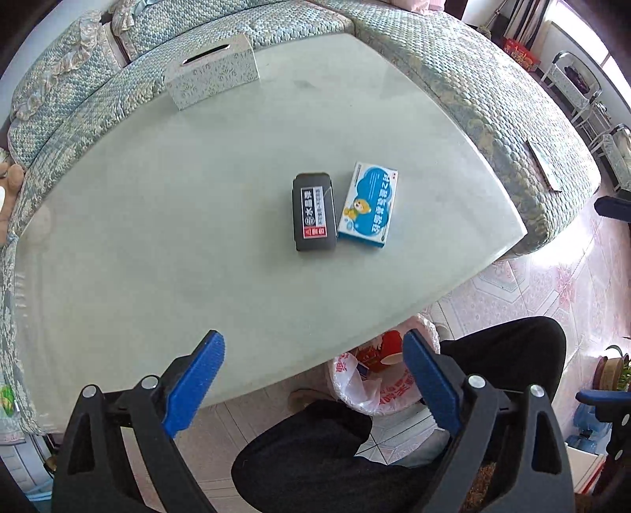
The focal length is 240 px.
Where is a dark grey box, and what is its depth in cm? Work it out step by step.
Pixel: (314, 212)
Edges: (292, 212), (335, 210)
Apparent span = √((335 - 292)² + (212 - 210)²) = 43 px
Actual span ≈ 5.3 cm
Distance from the camera = focal length × actual span / apparent span = 240 × 5.3 / 43 = 29.6 cm
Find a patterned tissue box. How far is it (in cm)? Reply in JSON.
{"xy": [213, 71], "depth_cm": 32.8}
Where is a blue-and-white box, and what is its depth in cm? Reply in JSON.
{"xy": [370, 205], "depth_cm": 29.6}
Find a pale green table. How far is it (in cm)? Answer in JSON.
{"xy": [157, 236], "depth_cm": 32.3}
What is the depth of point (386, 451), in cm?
63.5
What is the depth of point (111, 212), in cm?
33.9
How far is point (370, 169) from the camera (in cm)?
30.6
